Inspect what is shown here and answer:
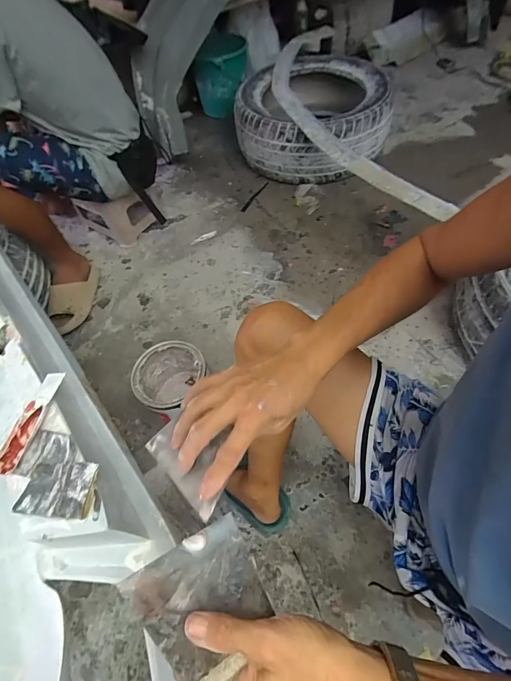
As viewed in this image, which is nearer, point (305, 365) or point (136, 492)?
point (305, 365)

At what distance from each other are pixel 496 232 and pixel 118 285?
3.611 ft

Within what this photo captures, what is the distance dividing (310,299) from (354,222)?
365mm

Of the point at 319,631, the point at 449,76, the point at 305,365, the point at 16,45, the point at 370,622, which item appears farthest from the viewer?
the point at 449,76

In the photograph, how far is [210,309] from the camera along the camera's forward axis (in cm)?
108.9

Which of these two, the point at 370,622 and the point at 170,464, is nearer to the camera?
the point at 170,464

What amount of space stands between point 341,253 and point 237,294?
1.223 feet

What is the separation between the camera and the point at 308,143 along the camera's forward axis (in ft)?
3.998

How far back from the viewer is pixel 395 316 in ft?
1.340

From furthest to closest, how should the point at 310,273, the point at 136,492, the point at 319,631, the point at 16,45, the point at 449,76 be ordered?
the point at 449,76 > the point at 310,273 > the point at 16,45 > the point at 136,492 > the point at 319,631

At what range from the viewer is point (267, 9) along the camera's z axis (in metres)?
1.467

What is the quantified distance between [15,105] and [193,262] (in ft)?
1.938

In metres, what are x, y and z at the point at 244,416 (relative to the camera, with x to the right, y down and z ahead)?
(-0.010, 0.066, 0.307)

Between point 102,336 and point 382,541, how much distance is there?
90.7cm

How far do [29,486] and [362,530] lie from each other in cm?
62.7

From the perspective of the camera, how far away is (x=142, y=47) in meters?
1.211

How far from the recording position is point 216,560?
304 mm

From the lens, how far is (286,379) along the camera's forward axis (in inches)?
12.87

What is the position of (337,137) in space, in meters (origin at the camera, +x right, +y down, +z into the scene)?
(0.273, -0.677, 1.177)

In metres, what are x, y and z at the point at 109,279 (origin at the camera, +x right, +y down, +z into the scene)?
(-0.490, -0.205, 1.188)

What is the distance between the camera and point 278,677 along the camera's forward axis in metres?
0.237

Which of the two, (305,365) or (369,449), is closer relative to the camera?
(305,365)

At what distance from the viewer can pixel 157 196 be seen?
1.417 meters
